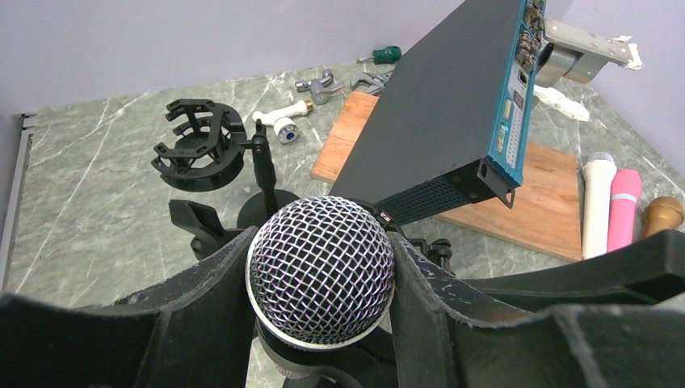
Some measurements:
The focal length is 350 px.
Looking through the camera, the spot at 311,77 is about 71.6 centimetres away.
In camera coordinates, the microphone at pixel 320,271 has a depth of 11.0 centimetres.
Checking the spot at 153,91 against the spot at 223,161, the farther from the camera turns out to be the spot at 153,91.
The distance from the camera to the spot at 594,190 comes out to 57.6 centimetres.
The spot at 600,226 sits 54.1 centimetres from the camera.
